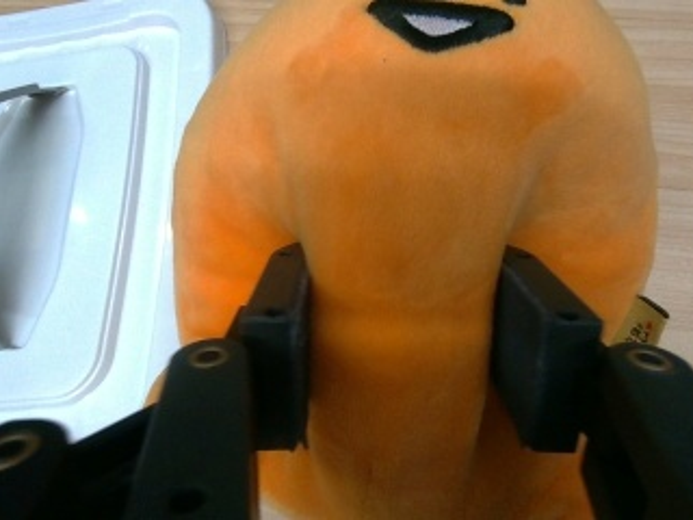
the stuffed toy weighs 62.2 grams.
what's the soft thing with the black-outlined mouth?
it's an orange plush toy.
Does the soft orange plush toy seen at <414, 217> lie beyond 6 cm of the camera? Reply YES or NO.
YES
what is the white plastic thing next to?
it's next to the plush toy, on its left side.
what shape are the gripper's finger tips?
blocky and rectangular
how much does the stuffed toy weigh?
it weighs 62.2 grams.
